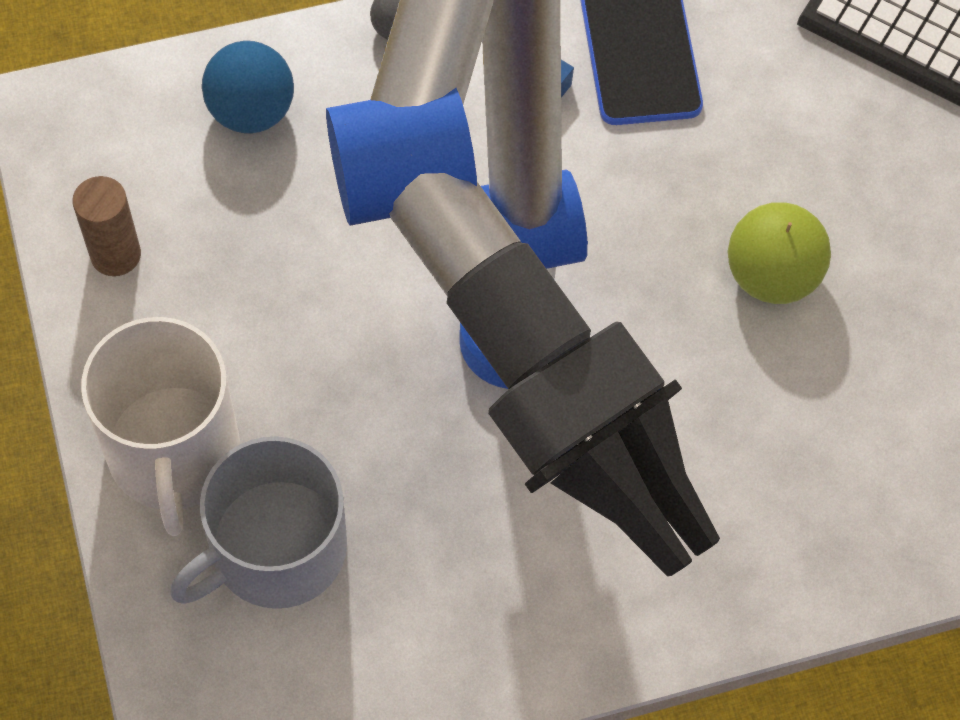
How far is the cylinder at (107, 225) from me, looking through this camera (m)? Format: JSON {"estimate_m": 1.32}
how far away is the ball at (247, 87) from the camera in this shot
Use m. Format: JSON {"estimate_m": 1.38}
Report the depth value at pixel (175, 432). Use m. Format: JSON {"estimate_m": 1.33}
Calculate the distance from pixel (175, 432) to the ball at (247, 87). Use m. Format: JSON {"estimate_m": 0.25}
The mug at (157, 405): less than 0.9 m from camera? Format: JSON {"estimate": false}
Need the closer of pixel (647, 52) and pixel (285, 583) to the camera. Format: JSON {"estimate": "pixel (285, 583)"}
